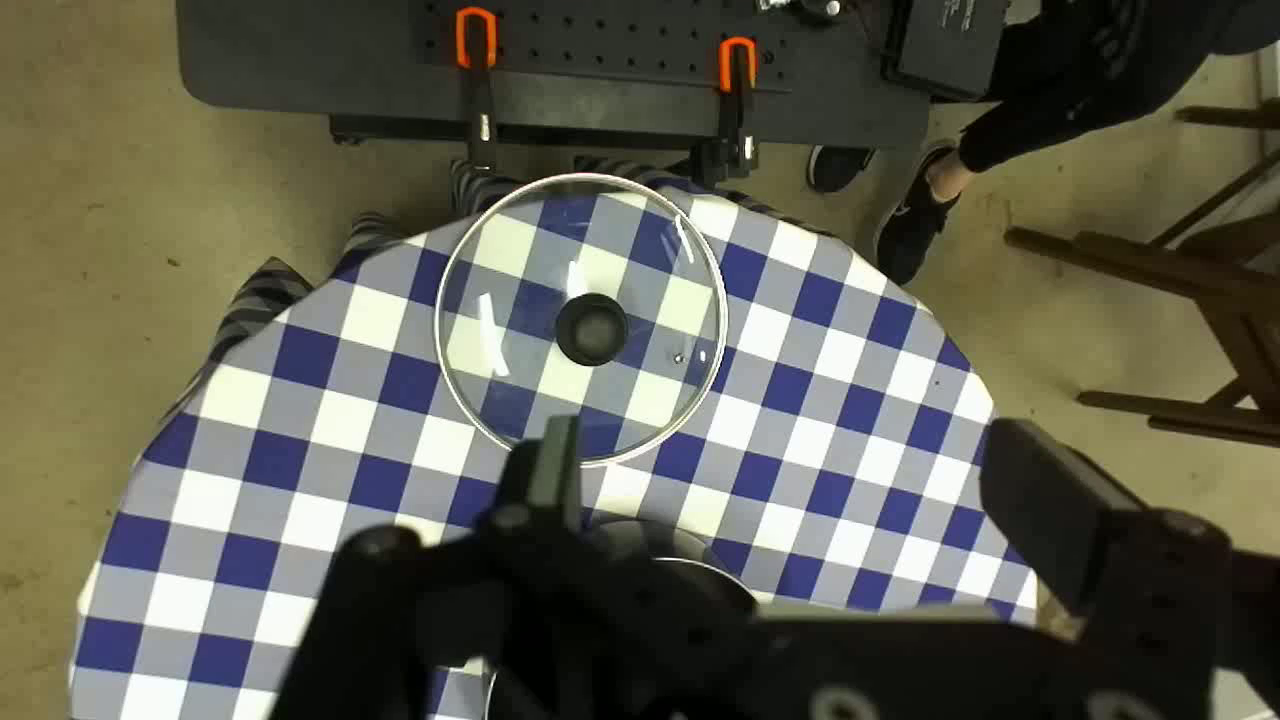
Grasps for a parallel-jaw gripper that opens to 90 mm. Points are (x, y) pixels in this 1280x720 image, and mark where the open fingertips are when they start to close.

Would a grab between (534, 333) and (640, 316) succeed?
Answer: Yes

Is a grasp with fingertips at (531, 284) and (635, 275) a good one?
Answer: No

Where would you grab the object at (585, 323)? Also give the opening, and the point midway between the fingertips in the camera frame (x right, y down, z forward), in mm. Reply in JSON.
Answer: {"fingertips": [[558, 365], [617, 288]], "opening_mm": 80, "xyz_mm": [-44, -29, 609]}

